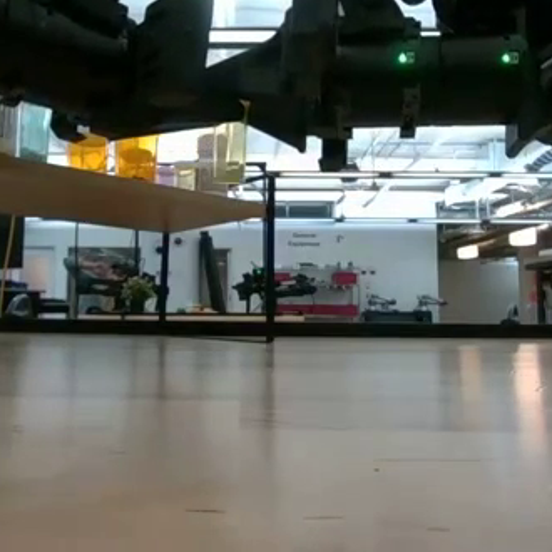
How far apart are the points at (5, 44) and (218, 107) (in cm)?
13.1
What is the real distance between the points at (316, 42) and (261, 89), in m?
0.069
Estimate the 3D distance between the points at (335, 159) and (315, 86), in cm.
9.1
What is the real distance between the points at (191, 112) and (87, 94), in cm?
6.9
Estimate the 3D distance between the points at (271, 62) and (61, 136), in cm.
15.5
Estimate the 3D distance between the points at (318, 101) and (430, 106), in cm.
8.0
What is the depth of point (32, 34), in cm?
27.6
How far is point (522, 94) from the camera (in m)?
0.321
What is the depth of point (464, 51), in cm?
32.5
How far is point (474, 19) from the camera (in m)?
0.344
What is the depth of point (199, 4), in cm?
25.8
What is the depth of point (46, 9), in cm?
28.3
